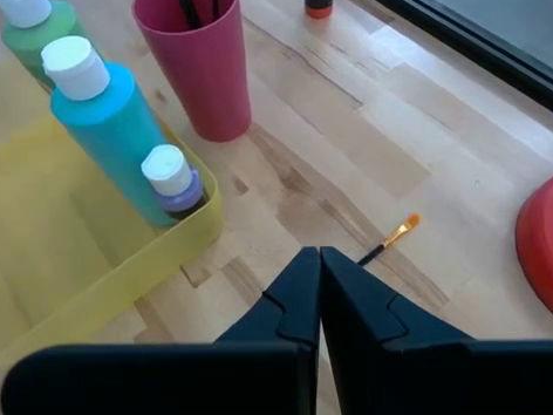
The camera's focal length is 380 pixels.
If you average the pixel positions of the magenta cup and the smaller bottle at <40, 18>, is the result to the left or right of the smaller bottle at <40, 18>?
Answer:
right
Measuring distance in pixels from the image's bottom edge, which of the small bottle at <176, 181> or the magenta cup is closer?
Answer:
the small bottle
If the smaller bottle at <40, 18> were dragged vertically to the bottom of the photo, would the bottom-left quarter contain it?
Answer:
yes
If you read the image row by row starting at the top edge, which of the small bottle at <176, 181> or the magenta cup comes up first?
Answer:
the magenta cup
